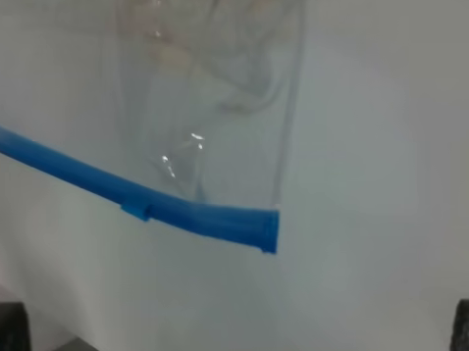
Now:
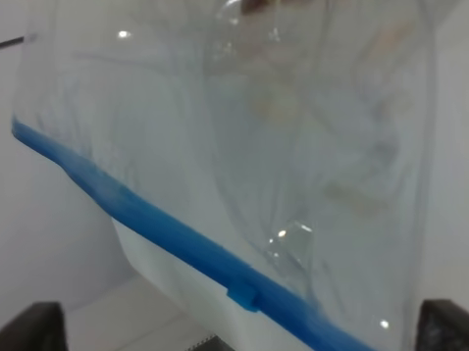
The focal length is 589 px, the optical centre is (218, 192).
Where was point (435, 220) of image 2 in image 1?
[287, 181]
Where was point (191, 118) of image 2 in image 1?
[62, 95]
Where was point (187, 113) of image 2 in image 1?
[59, 90]
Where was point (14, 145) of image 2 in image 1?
out of view
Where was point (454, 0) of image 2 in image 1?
out of view
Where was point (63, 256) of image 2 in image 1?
out of view
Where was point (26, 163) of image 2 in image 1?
out of view
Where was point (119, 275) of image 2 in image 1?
out of view
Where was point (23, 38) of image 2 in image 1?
out of view
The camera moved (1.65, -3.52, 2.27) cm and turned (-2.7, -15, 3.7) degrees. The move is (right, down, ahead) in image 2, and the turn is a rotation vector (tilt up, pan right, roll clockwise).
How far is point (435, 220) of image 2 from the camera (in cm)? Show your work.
In image 1: (287, 181)
Lens distortion: small
Without the rotation = (287, 181) rotated by (2.7, 15, -3.7) degrees = (451, 141)
Disparity in y = 141 - 220 = -79 px
Pixels from centre = 141 - 192 = -51 px
Depth = (focal length · move down - pixels from centre · move ahead) / disparity = (589 · (-3.52) - (-51) · 2.27) / (-79) = (-2073.28 - (-115.77)) / (-79) = -1957.51 / (-79) = 24.8 cm
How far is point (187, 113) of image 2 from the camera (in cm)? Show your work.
In image 1: (59, 90)
Lens distortion: small
Without the rotation = (59, 90) rotated by (2.7, 15, -3.7) degrees = (209, 71)
Disparity in y = 71 - 113 = -42 px
Pixels from centre = 71 - 192 = -121 px
Depth = (focal length · move down - pixels from centre · move ahead) / disparity = (589 · (-3.52) - (-121) · 2.27) / (-42) = (-2073.28 - (-274.67)) / (-42) = -1798.61 / (-42) = 42.8 cm
